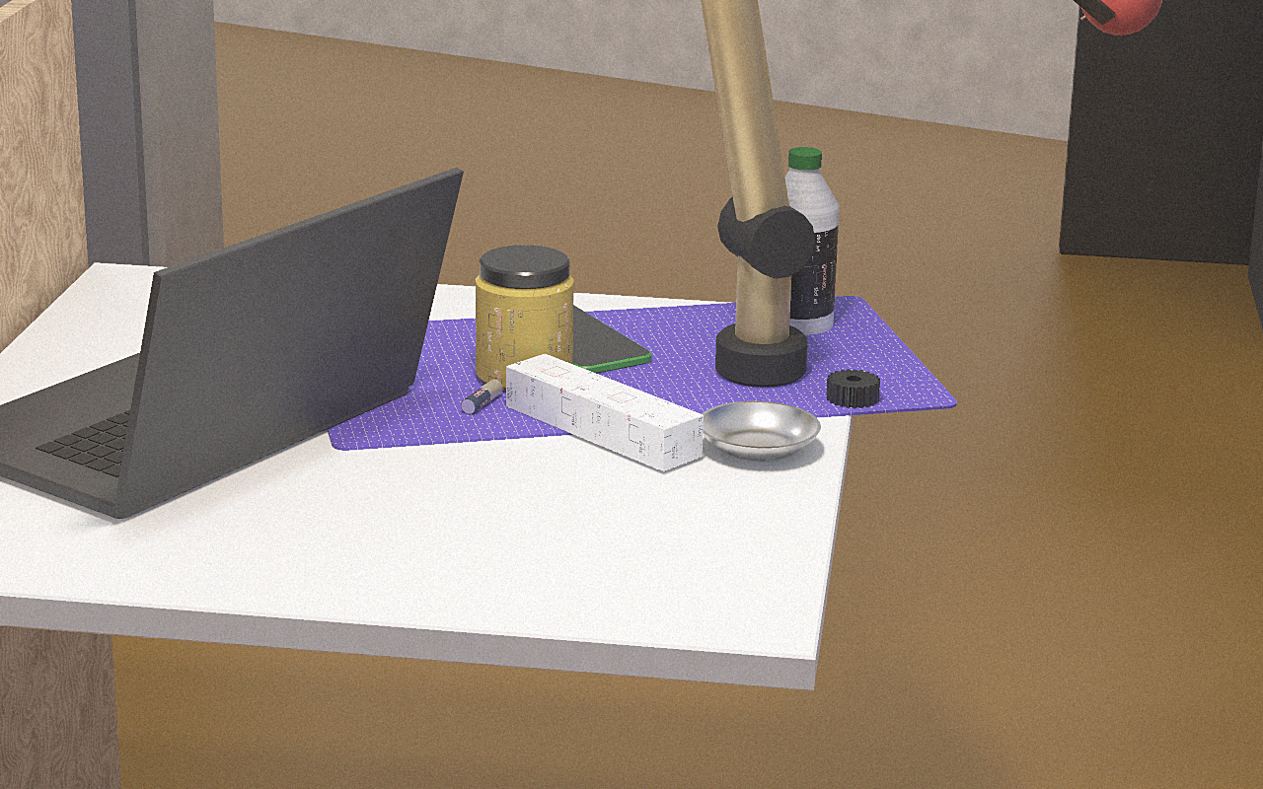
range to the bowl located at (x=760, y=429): 211 centimeters
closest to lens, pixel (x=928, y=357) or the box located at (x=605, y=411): the box located at (x=605, y=411)
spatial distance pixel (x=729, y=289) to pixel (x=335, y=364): 249 centimeters
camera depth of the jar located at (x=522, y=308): 215 centimeters
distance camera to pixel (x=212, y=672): 314 centimeters
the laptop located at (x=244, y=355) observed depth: 194 centimeters
